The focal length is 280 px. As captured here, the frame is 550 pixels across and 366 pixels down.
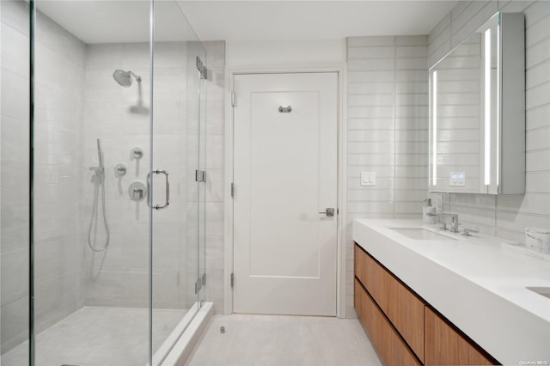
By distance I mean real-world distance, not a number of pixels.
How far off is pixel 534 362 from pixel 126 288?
1.47m

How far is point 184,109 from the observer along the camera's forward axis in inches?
75.2

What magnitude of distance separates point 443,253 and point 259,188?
154 centimetres

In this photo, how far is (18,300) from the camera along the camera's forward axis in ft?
3.23

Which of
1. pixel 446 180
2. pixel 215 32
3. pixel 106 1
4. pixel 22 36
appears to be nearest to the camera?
pixel 22 36

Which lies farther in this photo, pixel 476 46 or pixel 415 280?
pixel 476 46

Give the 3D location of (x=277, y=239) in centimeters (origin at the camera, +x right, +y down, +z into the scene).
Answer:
(2, 49, 242)

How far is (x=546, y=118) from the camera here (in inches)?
49.7

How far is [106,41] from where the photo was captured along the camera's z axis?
1.21 m

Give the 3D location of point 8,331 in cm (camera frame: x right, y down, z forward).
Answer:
(-95, 53, 100)

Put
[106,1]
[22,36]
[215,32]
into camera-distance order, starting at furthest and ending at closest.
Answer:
[215,32]
[106,1]
[22,36]

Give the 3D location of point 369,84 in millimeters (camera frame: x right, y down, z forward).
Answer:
(790, -819, 2338)

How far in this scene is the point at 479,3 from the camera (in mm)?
1688

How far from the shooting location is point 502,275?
894 mm

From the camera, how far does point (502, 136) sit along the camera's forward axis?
4.66ft

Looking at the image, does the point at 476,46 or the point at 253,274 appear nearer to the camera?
the point at 476,46

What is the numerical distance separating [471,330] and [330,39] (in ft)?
7.35

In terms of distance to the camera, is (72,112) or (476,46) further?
(476,46)

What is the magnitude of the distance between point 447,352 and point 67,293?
4.71ft

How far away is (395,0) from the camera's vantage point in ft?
6.10

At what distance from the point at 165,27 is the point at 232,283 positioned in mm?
1966

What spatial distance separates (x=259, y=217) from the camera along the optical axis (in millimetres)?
2430

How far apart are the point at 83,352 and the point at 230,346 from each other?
105 cm
